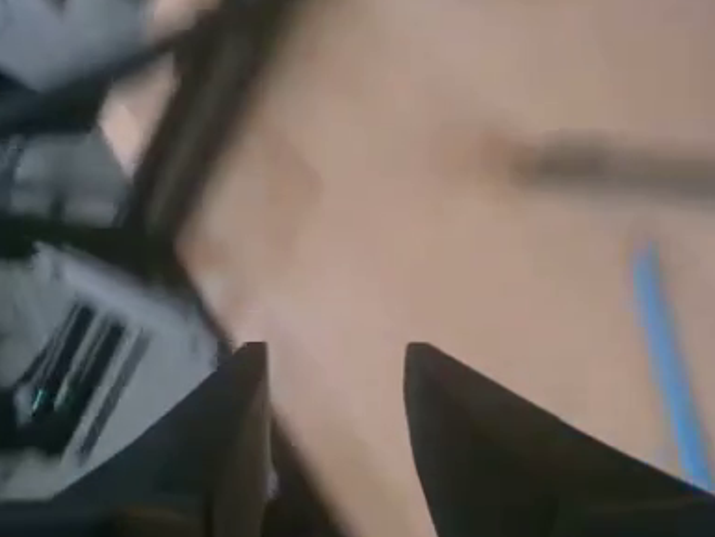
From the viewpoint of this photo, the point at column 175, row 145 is 48cm away.
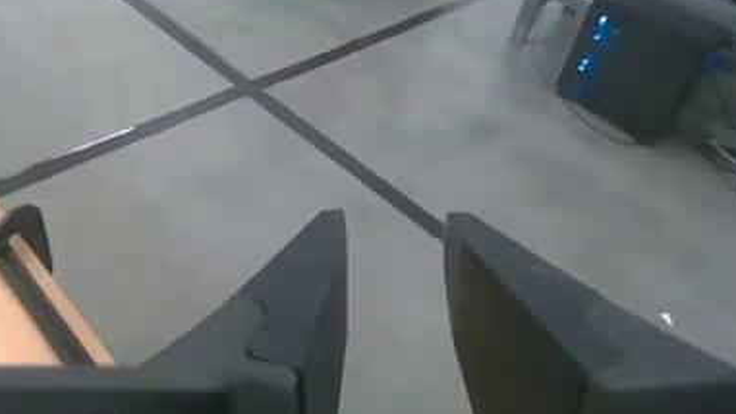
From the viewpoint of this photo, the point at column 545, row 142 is 266cm away.
